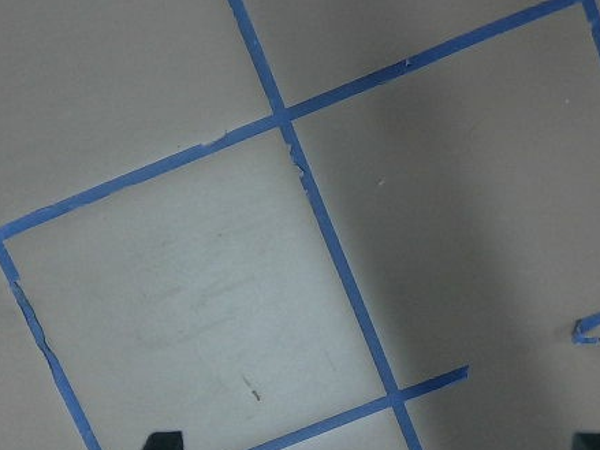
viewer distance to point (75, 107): 0.480 meters
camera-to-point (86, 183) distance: 0.489 meters
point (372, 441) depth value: 0.516 meters
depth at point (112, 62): 0.475 meters
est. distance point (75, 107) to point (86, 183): 0.058 meters
